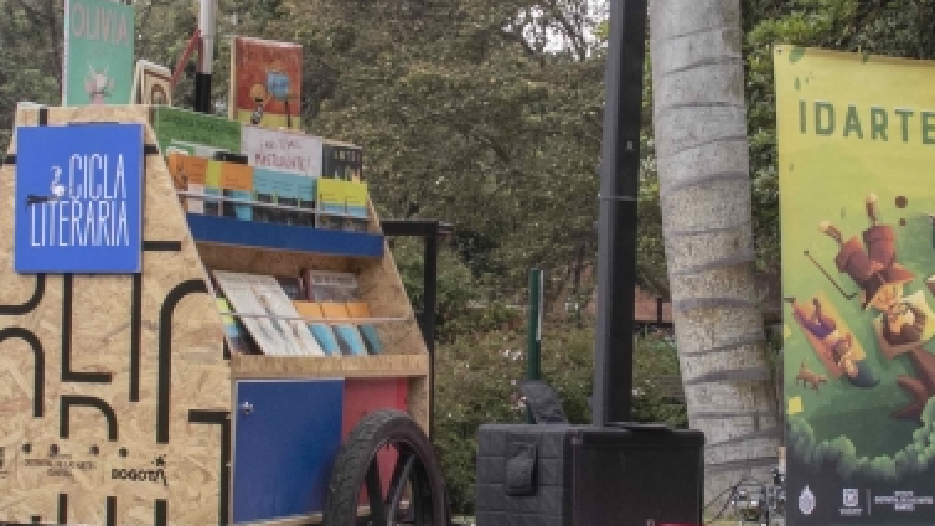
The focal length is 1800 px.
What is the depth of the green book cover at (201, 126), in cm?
585.2
